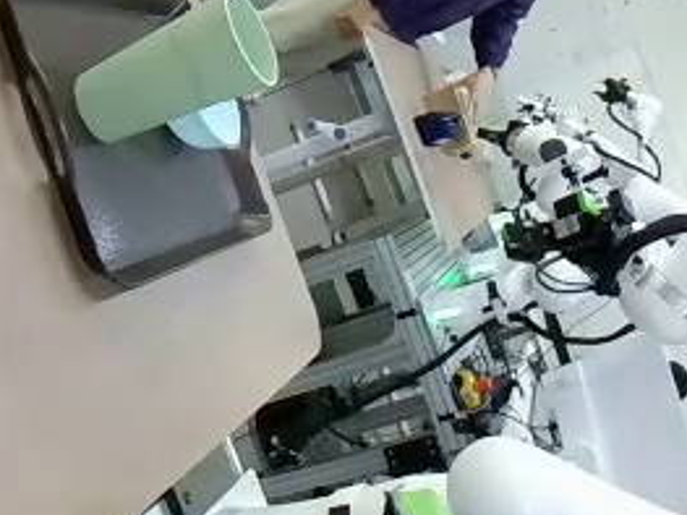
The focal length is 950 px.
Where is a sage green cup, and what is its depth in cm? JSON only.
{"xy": [207, 56], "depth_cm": 73.5}
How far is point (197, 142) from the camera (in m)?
0.931
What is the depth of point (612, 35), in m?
4.429
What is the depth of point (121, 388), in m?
0.725
